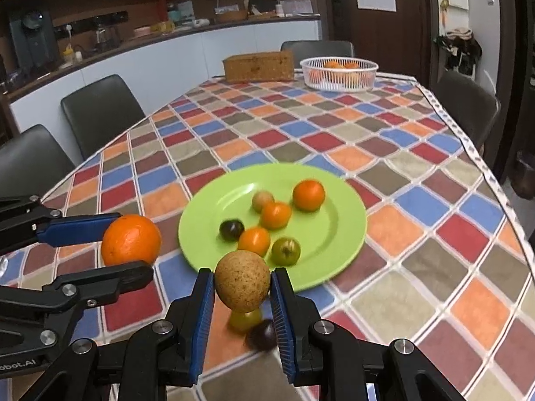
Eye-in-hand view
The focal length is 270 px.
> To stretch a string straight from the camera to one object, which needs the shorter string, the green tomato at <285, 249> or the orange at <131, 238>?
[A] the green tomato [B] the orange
B
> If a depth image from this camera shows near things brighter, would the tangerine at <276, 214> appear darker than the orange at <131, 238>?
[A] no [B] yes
B
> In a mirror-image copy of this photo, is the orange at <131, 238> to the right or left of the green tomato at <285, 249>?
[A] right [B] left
A
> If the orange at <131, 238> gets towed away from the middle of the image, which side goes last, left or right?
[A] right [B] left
A
